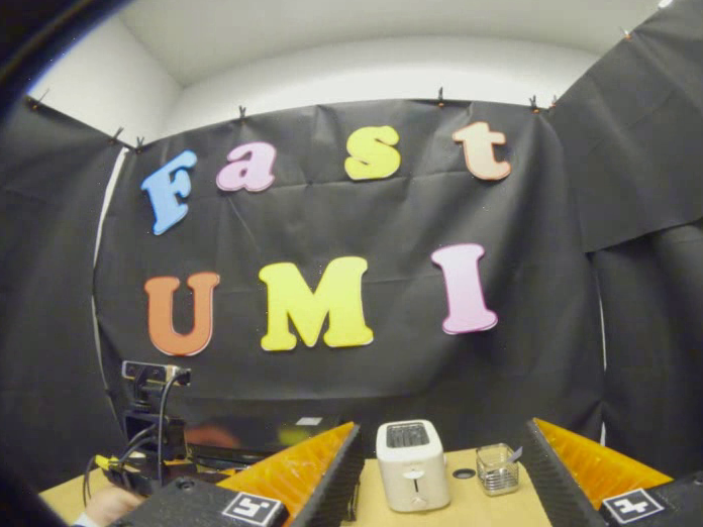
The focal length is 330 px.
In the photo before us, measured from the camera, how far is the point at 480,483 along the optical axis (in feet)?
1.701

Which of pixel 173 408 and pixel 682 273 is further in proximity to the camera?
pixel 173 408

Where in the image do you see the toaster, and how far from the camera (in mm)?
[412,463], 484 mm

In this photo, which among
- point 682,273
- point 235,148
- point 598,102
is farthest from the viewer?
point 235,148

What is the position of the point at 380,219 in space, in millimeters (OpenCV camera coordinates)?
(94, -171, 1106)

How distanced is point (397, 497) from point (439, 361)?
1.767 feet

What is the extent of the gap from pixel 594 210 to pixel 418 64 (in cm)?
117.2

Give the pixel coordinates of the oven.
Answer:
[256, 438]

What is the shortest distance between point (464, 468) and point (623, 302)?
0.743 meters

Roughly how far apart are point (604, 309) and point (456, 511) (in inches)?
33.72

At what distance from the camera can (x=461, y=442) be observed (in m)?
0.859

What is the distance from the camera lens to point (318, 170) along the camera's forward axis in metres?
1.167

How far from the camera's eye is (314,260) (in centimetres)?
108.4

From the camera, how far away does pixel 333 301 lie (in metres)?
1.038

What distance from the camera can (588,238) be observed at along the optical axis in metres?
0.911

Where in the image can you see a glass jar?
[496, 467]

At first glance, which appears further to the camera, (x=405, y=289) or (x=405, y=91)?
(x=405, y=91)

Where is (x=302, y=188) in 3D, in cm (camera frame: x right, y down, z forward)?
(-18.7, -31.0, 115.6)

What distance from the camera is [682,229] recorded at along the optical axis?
1.562 ft

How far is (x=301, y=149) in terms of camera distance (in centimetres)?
119.4
